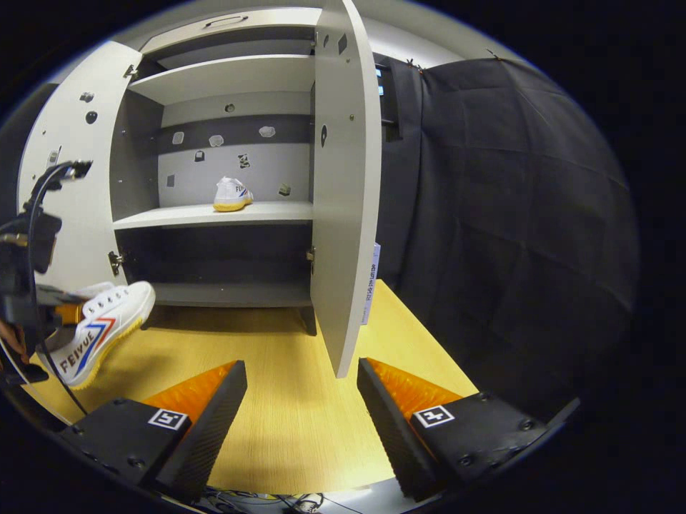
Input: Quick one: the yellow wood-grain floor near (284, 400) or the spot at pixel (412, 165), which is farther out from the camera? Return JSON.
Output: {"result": "spot at pixel (412, 165)"}
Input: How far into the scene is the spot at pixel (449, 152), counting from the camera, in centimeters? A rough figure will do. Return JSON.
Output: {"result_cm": 84}
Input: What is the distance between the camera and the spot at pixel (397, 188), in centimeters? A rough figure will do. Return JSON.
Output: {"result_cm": 101}
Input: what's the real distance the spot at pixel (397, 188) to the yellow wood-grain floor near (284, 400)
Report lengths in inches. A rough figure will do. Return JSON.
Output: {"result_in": 40}
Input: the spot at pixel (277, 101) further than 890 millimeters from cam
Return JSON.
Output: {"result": false}
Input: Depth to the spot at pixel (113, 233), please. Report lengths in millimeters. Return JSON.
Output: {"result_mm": 305}
